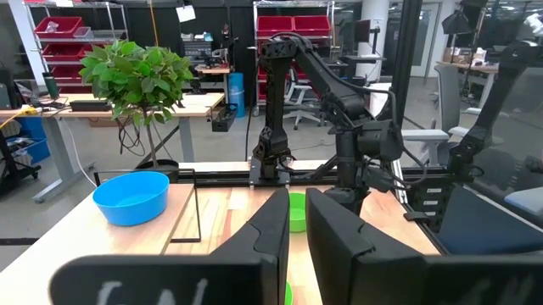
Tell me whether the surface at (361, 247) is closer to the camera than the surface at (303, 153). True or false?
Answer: True.
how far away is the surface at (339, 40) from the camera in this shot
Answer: Around 4.38 meters.
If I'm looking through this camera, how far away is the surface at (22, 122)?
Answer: Around 3.04 meters.
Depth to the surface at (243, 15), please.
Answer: Around 4.76 meters.
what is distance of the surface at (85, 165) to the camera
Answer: Around 2.92 meters.
